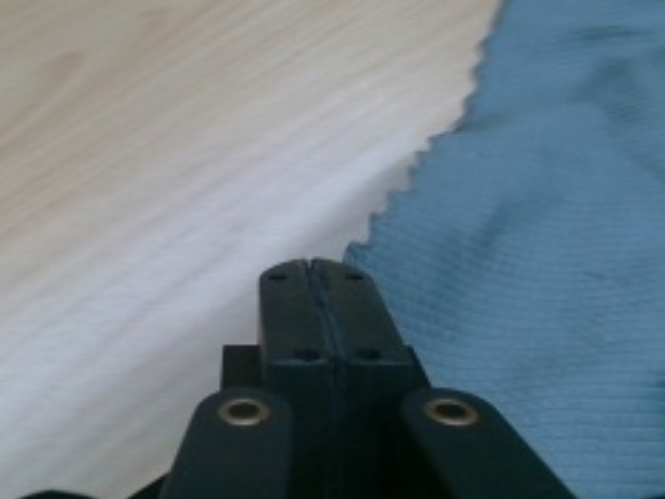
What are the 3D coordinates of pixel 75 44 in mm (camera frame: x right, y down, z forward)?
(-93, -75, 217)

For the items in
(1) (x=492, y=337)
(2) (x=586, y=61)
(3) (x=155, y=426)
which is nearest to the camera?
(3) (x=155, y=426)

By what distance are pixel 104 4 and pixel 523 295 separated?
0.593ft

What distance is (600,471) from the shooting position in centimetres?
17.6

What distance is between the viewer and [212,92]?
21.6cm

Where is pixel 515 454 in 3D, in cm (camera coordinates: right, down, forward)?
(2.0, 2.2, 7.0)

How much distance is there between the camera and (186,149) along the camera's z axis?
0.204 meters

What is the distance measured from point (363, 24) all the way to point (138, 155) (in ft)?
0.329

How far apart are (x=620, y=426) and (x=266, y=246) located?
11.3cm

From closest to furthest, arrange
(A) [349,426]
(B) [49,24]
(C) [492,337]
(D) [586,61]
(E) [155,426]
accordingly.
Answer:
1. (A) [349,426]
2. (E) [155,426]
3. (C) [492,337]
4. (B) [49,24]
5. (D) [586,61]

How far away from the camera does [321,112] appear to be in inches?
8.59

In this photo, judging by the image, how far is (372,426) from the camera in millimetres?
86

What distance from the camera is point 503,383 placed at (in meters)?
0.182

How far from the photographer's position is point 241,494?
5.9 cm

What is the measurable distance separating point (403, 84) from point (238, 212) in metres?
0.079

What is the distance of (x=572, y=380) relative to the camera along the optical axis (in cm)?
18.6

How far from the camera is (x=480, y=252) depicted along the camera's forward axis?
0.197 metres

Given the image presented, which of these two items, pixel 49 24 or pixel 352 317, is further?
pixel 49 24

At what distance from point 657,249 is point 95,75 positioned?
0.195 metres

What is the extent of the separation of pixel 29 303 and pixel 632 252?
0.186m

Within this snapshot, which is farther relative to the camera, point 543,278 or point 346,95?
point 346,95

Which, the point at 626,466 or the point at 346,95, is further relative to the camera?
the point at 346,95

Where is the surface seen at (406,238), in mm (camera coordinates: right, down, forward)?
(22, -3, 197)
